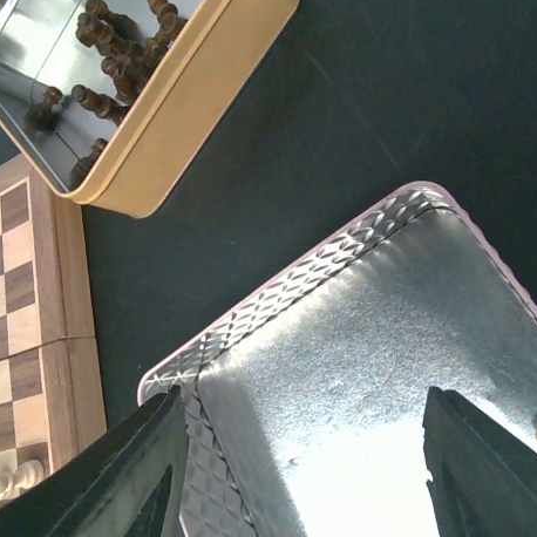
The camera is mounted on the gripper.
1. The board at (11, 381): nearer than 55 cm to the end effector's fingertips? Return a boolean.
true
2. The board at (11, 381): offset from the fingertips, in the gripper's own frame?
left 19.1 cm / down 13.3 cm / forward 15.9 cm
